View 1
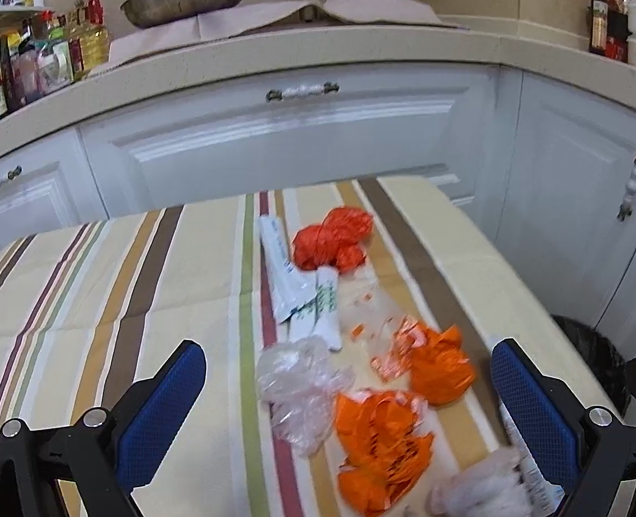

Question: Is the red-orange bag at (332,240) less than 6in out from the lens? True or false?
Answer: False.

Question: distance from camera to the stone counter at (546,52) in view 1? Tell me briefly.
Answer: The camera is 16.6in from the stone counter at (546,52) in view 1.

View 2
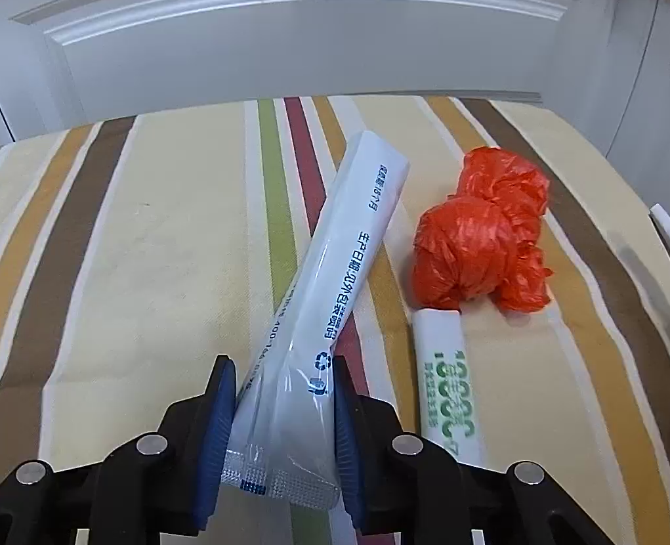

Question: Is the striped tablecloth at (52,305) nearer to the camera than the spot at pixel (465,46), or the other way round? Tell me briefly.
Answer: That would be the striped tablecloth at (52,305).

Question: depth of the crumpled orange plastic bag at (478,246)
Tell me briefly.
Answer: Roughly 5.5in from the viewpoint.

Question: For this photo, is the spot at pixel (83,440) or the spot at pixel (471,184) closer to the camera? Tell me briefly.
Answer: The spot at pixel (83,440).

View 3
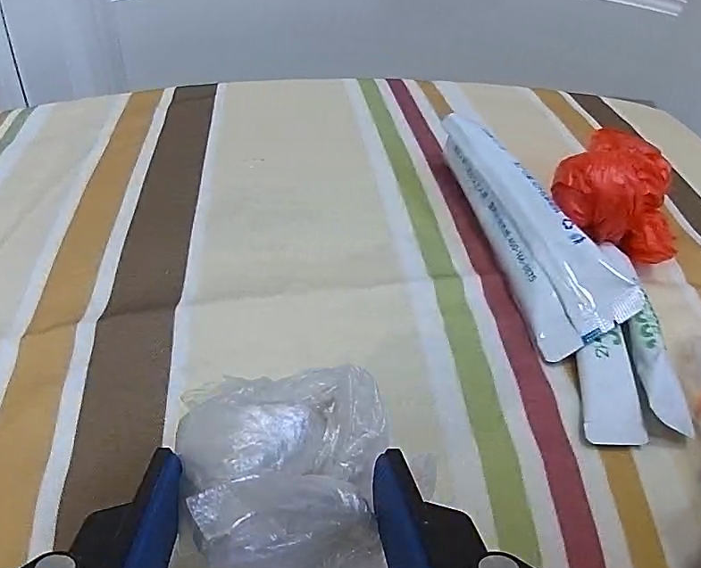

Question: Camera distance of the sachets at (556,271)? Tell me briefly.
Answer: It's roughly 7.7in from the lens.

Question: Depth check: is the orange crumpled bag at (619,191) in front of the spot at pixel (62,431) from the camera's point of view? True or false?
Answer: False.

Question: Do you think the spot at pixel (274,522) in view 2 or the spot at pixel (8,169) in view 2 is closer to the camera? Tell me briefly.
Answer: Should be the spot at pixel (274,522) in view 2.

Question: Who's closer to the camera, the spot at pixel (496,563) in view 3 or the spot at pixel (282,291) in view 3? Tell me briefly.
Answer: It looks like the spot at pixel (496,563) in view 3 is nearer.

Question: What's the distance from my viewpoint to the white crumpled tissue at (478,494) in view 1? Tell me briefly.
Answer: The white crumpled tissue at (478,494) in view 1 sits about 5.2in away.

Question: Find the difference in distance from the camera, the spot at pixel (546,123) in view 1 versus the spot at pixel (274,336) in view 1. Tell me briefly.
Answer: Approximately 9.1in.

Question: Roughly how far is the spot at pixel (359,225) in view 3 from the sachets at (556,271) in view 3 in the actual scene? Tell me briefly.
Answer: That's roughly 3.5in.

